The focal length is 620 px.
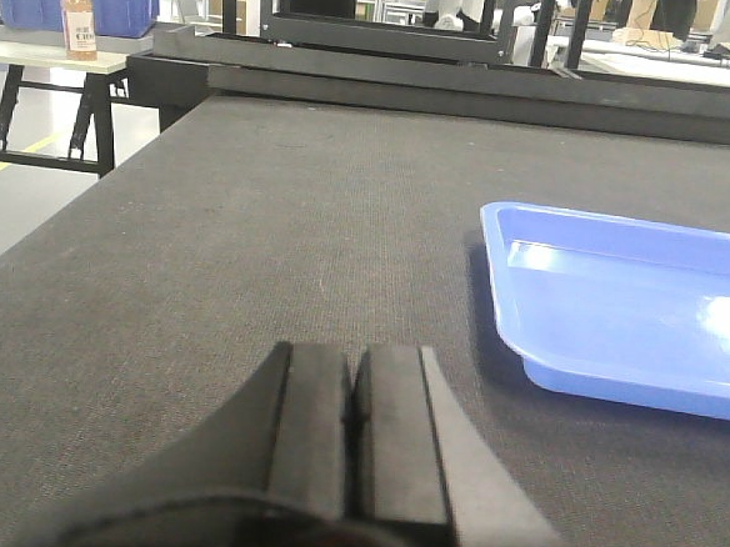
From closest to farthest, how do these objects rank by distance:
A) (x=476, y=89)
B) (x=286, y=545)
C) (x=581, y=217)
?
(x=286, y=545)
(x=581, y=217)
(x=476, y=89)

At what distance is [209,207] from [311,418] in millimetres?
492

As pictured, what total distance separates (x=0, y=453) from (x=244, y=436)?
241mm

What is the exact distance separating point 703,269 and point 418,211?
243 millimetres

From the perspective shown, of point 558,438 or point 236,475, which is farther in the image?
point 558,438

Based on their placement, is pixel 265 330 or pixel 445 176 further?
pixel 445 176

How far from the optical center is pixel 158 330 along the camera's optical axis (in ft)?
1.198

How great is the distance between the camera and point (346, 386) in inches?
3.82

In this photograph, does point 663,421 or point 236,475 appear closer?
point 236,475

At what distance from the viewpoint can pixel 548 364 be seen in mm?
343

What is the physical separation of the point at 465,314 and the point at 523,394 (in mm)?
87

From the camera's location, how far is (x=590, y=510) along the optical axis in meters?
0.281

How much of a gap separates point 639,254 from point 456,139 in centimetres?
38.6

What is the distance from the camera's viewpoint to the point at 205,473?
0.072 m

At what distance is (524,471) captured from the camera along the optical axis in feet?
0.982

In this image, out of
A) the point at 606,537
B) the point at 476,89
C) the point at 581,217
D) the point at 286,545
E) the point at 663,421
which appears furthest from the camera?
the point at 476,89

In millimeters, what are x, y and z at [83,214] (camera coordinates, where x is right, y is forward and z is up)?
(-240, 517, 51)

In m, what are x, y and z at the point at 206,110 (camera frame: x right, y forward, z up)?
(-0.230, 0.884, 0.238)

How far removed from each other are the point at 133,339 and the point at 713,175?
76.5 cm

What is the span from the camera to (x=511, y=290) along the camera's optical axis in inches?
15.92

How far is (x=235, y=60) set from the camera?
93.4cm

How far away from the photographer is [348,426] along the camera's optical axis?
0.088 m

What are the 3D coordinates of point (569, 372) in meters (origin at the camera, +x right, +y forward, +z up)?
(0.110, 0.341, -0.053)
